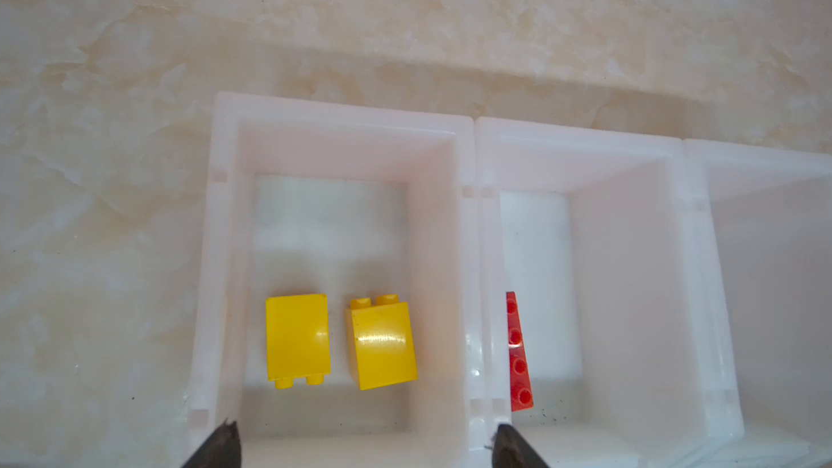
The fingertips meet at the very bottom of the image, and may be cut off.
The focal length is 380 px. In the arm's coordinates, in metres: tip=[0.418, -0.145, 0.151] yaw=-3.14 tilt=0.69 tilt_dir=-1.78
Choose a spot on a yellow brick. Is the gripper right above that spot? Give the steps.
Yellow brick: at (296, 315)
Where the gripper would land: (326, 375)
Error right in the picture: about -0.016 m
Error up in the picture: about 0.028 m
Picture right, in the arm's axes = (cos(yaw), sin(yaw)) = (cos(-3.14), sin(-3.14)) = (-1.000, -0.002)
Picture up, in the arm's axes = (-sin(yaw), cos(yaw)) = (0.002, -1.000)
Move = error right * picture right + error up * picture up = -0.016 * (-1.000, -0.002) + 0.028 * (0.002, -1.000) = (0.016, -0.028) m
Goal = tip + move = (0.418, -0.145) + (0.016, -0.028) = (0.434, -0.173) m
Length of the move = sqrt(0.016^2 + (-0.028)^2) = 0.032 m
Lined up (within 0.02 m)? 0.032 >= 0.02, so no
